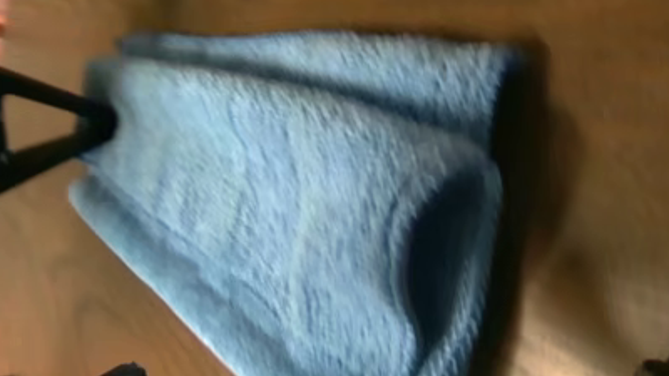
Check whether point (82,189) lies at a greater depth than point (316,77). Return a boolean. true
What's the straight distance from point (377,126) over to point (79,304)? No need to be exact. 36 centimetres
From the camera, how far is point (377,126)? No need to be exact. 12 centimetres
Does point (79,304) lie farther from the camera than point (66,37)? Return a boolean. false
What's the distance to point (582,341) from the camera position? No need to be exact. 10 centimetres
